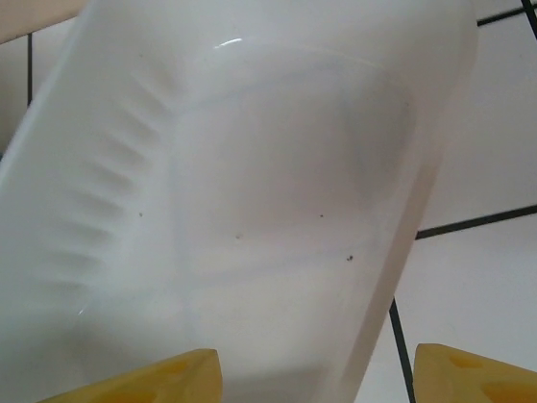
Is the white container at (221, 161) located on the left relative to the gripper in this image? Yes.
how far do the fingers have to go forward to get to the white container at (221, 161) 13.1 centimeters.
